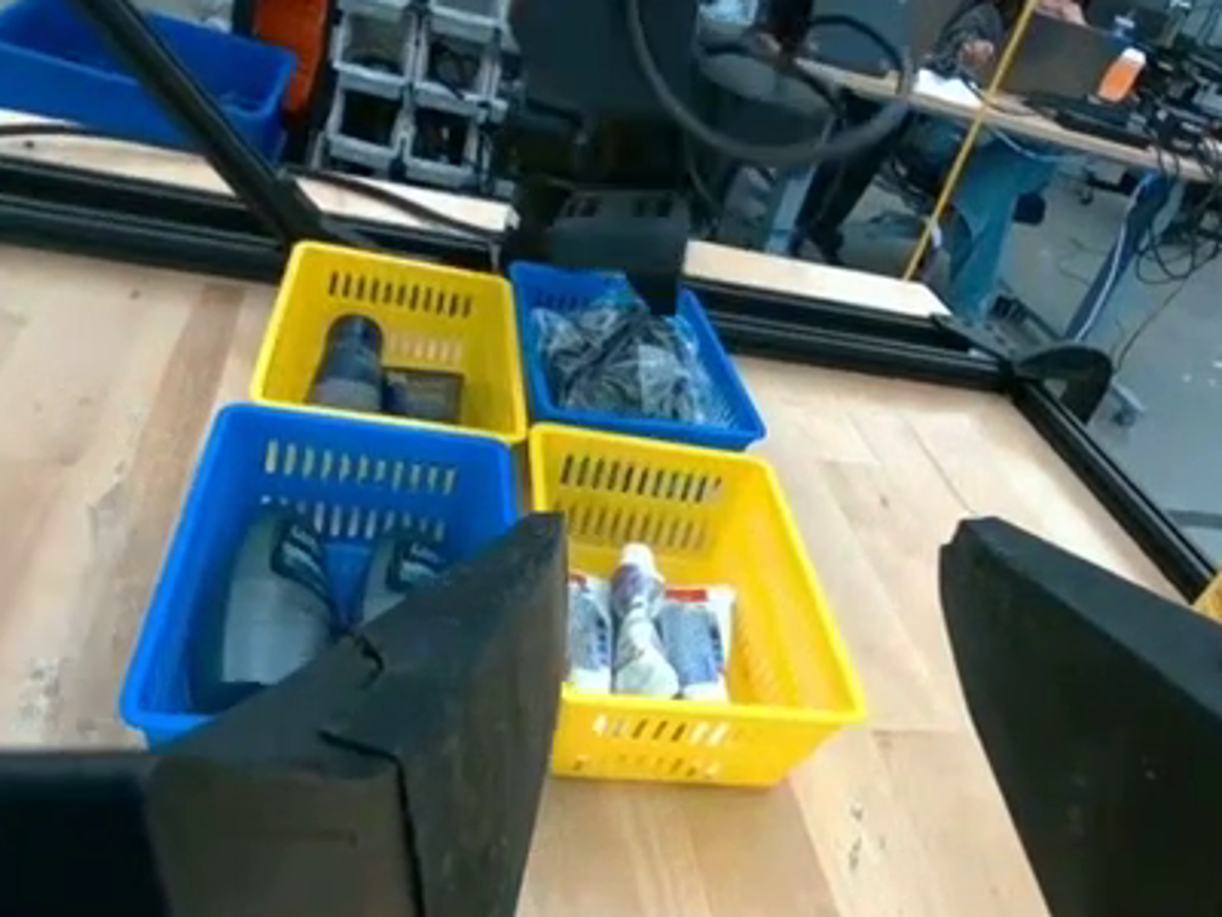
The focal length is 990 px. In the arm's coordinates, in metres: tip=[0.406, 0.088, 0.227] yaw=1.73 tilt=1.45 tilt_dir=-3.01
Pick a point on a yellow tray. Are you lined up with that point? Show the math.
Yellow tray: at (688, 499)
Going straight down, the gripper lands: below the image
Error right in the image ≈ 0.049 m
Error up in the image ≈ 0.288 m
Image right, in the arm's axes = (cos(yaw), sin(yaw)) = (cos(1.73), sin(1.73)) = (-0.159, 0.987)
Image up, in the arm's axes = (-sin(yaw), cos(yaw)) = (-0.987, -0.159)
Move = error right · image right + error up · image up = 0.049 · (-0.159, 0.987) + 0.288 · (-0.987, -0.159) = (-0.292, 0.003) m
Goal = tip + move = (0.406, 0.088) + (-0.292, 0.003) = (0.114, 0.091) m
Length of the move = √((-0.292)² + 0.003²) = 0.292 m
Lined up (within 0.02 m)? 0.292 ≥ 0.02, so no
